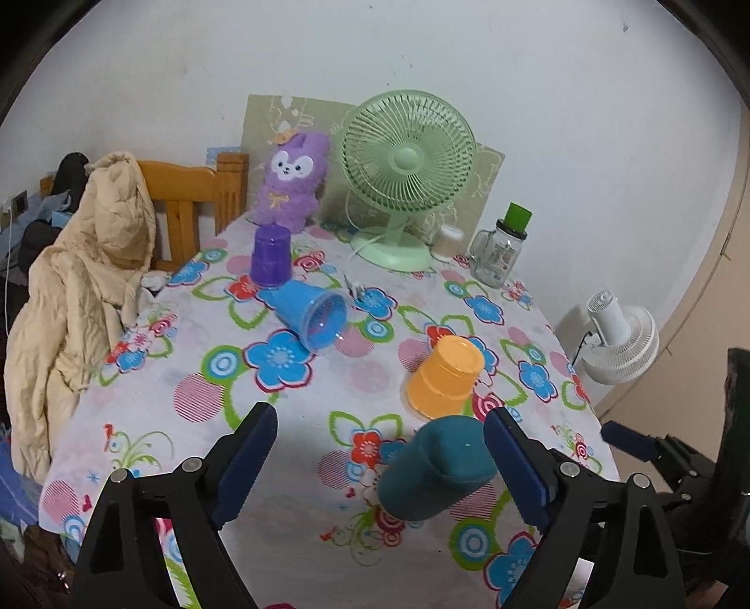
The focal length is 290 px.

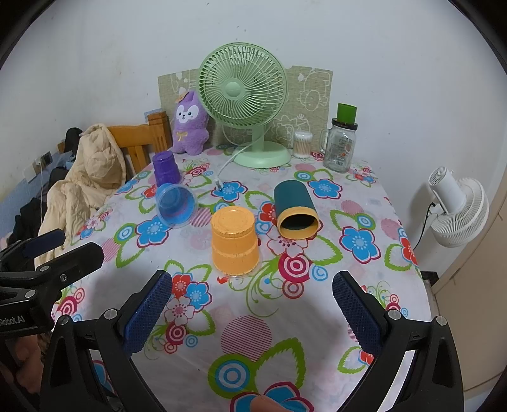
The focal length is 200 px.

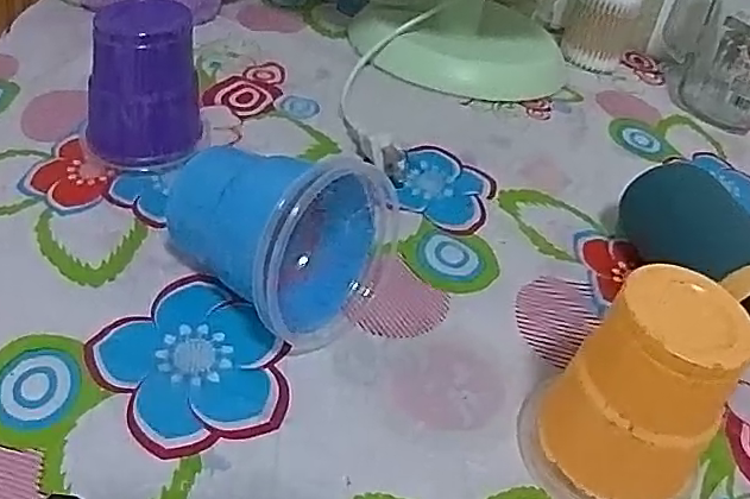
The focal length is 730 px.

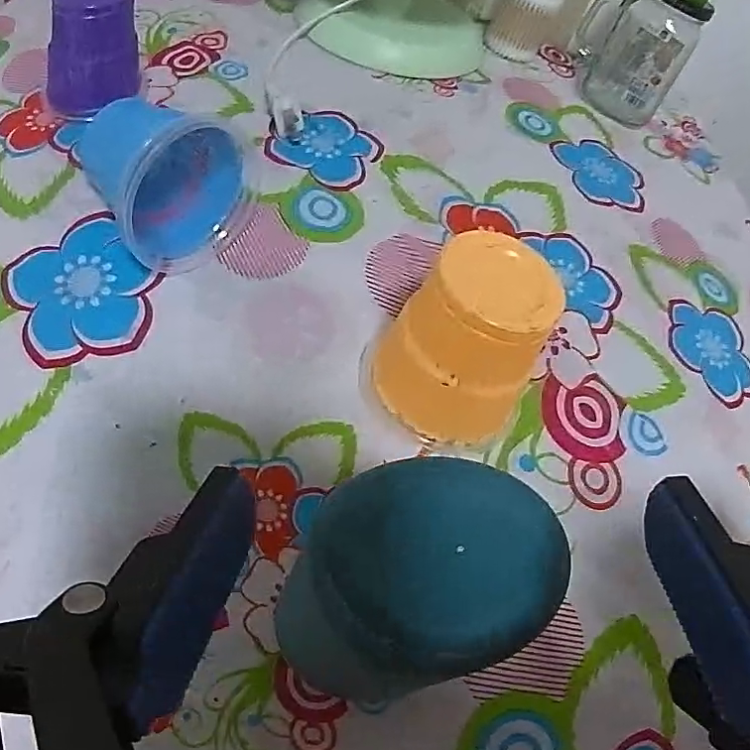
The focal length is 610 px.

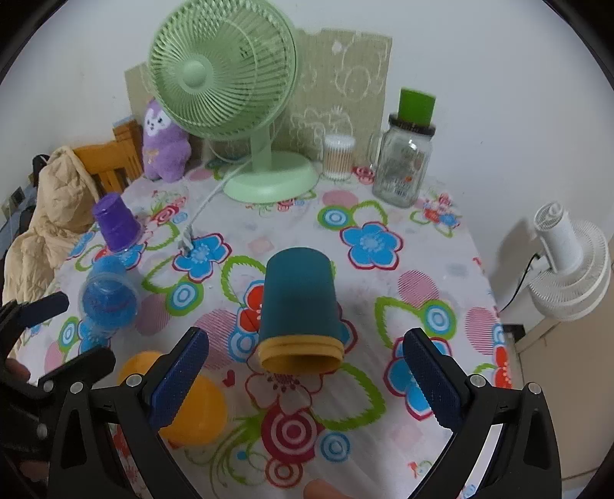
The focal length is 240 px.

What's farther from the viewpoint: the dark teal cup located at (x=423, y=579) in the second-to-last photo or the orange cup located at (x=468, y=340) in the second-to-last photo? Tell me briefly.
The orange cup is the farther one.
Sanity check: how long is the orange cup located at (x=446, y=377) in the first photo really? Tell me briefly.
About 3.6 inches, I think.
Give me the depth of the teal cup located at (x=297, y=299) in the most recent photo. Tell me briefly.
It's about 7.1 inches away.
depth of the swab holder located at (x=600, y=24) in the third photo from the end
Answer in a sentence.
The camera is 22.3 inches from the swab holder located at (x=600, y=24) in the third photo from the end.
